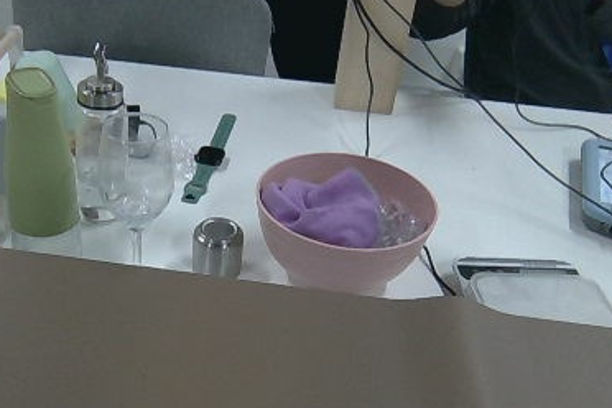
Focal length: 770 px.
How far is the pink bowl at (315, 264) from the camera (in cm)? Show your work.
True span ≈ 18.3 cm
Edges: (258, 211), (428, 233)
Span in the image = √((428 − 258)² + (233 − 211)²) = 171 px
Distance from the camera = focal length × true span / span in the image = 770 × 18.3 / 171 = 82.4 cm
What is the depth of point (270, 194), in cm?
81.1
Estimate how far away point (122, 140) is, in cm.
71.0
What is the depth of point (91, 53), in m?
1.330
